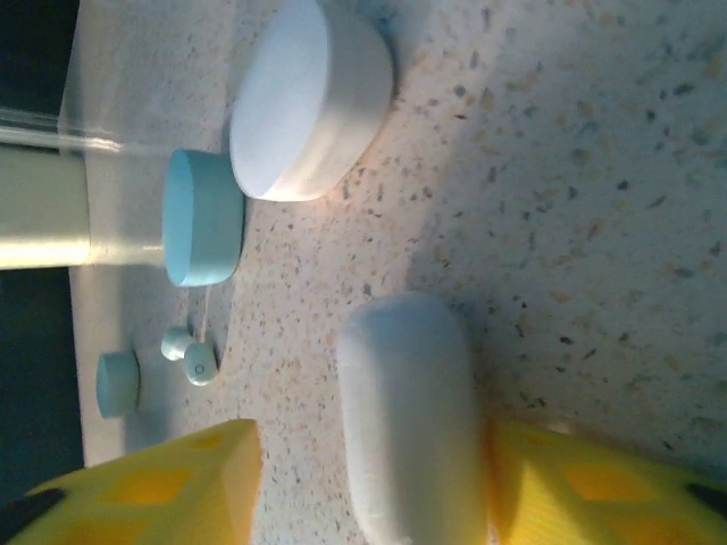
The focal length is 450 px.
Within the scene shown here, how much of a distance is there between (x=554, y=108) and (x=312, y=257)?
9.1 centimetres

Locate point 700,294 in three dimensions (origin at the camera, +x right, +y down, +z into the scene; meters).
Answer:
(0.053, 0.003, 0.069)

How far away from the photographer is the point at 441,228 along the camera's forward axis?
0.11 meters

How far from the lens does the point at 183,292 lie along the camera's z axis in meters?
0.26

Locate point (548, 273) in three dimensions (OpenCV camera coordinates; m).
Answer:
(0.036, -0.001, 0.088)

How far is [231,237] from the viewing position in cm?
18.9

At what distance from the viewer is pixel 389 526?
0.295 ft

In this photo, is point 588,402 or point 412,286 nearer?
point 588,402

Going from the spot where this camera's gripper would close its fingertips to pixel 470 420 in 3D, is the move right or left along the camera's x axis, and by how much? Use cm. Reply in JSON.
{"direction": "right", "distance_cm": 2.0}

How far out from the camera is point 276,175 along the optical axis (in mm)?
123

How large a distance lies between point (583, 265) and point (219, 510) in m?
0.08

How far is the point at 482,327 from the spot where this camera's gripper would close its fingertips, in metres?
0.04

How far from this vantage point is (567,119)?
0.276ft

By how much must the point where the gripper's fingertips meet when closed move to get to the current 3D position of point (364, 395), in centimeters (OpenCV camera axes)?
(-0.2, -1.0, 0.0)

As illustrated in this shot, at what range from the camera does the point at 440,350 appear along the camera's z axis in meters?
0.09

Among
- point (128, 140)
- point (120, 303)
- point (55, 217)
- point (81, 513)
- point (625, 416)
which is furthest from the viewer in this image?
point (55, 217)

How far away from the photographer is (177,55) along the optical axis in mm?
252

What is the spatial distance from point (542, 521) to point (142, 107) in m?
0.35

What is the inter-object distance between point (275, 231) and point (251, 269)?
0.03 meters

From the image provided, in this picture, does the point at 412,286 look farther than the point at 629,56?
Yes

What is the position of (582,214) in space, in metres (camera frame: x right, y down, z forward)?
(0.041, -0.012, 0.083)

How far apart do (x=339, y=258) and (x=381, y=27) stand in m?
0.07

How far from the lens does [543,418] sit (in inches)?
3.57

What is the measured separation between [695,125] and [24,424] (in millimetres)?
873

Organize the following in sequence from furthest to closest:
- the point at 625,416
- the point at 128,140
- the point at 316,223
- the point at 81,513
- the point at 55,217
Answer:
the point at 55,217 → the point at 128,140 → the point at 316,223 → the point at 625,416 → the point at 81,513

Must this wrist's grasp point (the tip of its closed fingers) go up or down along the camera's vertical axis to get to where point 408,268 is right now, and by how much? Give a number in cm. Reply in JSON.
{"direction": "up", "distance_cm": 3.7}

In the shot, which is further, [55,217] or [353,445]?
[55,217]
